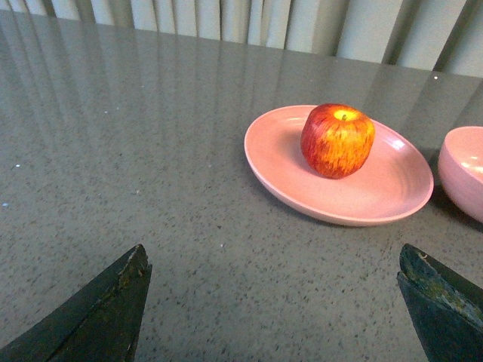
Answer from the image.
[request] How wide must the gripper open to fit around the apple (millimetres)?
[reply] 68 mm
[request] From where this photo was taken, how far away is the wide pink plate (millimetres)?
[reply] 317 mm
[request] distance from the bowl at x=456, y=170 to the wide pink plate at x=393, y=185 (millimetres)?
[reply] 59 mm
